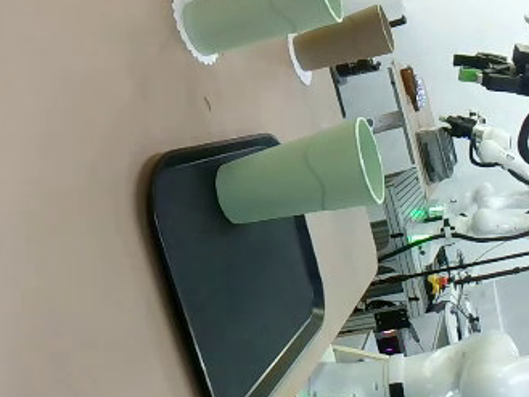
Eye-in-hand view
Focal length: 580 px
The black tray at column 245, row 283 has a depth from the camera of 61.2 cm.
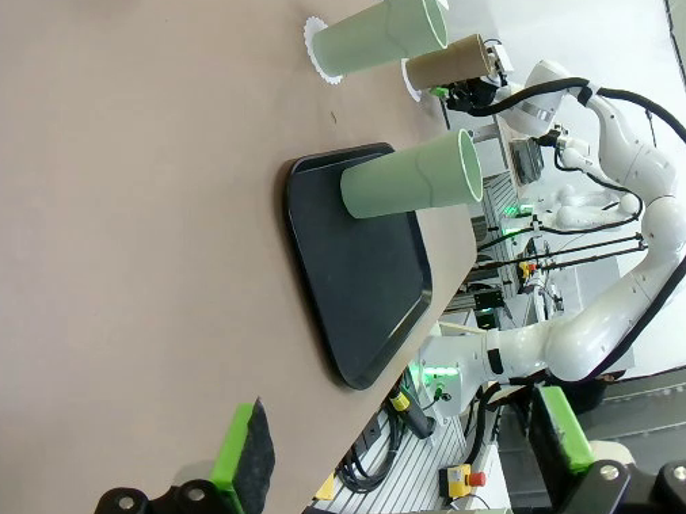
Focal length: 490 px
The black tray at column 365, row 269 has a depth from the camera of 61.2 cm.
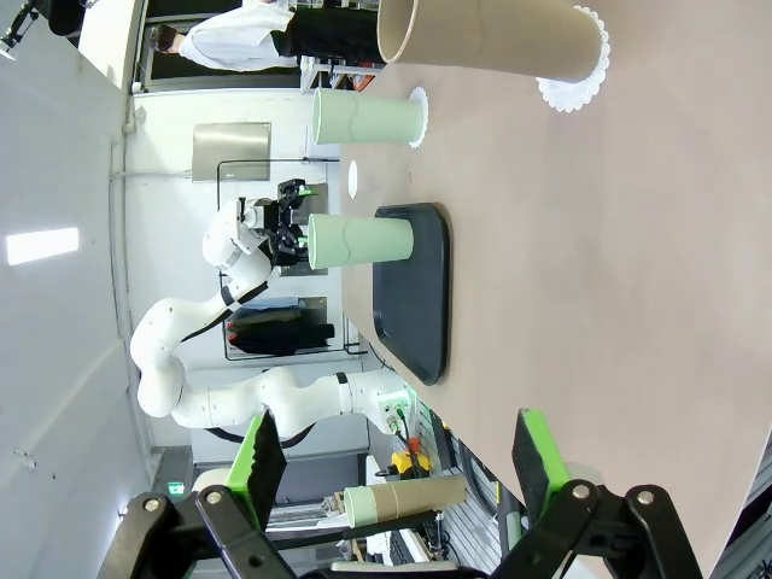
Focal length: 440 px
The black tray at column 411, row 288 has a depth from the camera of 70.1 cm.
